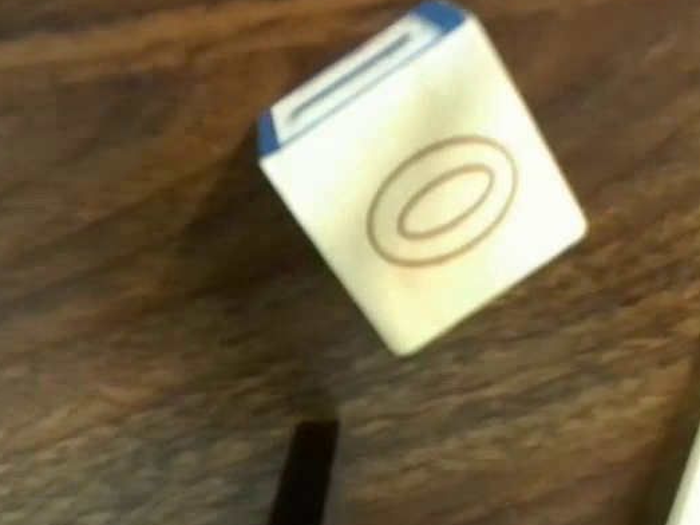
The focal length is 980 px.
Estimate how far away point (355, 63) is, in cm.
12.5
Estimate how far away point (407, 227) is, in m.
0.117
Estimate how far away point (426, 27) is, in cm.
11.8
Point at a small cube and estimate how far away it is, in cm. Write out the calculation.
Pixel: (404, 157)
Edge pixels: (316, 247), (525, 105)
Span in pixels = sqrt((525 - 316)^2 + (247 - 105)^2) = 253 px
Real span: about 3.0 cm
Depth = focal length * real span / span in pixels = 980 * 3.0 / 253 = 11.6 cm
